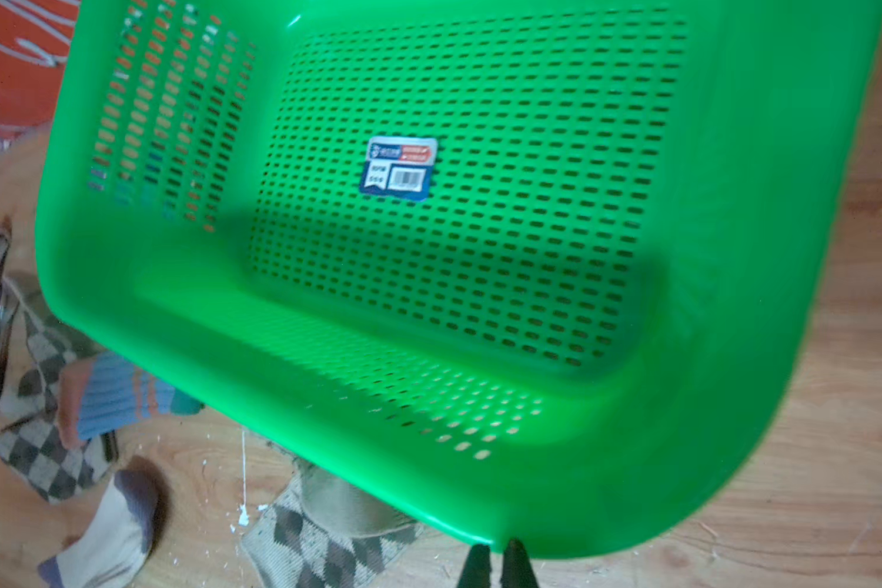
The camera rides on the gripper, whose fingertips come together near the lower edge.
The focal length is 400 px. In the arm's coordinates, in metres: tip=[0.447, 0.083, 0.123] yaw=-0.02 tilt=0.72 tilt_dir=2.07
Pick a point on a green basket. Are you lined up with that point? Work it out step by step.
Green basket: at (519, 348)
Going straight down, the gripper lands at: (504, 561)
Gap right in the image ≈ -0.031 m, ignoring height (the point only appears right of the landing spot because of the viewpoint)
Gap up in the image ≈ 0.061 m
Image right, in the arm's axes = (cos(yaw), sin(yaw)) = (cos(-0.02), sin(-0.02)) = (1.000, -0.020)
Image up, in the arm's axes = (-sin(yaw), cos(yaw)) = (0.020, 1.000)
Move = gap right × image right + gap up × image up = -0.031 × (1.000, -0.020) + 0.061 × (0.020, 1.000) = (-0.030, 0.062) m
New position = tip + move = (0.447, 0.083) + (-0.030, 0.062) = (0.417, 0.145) m
Distance to move = √((-0.030)² + 0.062²) = 0.069 m
Lined up (within 0.02 m)? 0.069 ≥ 0.02, so no
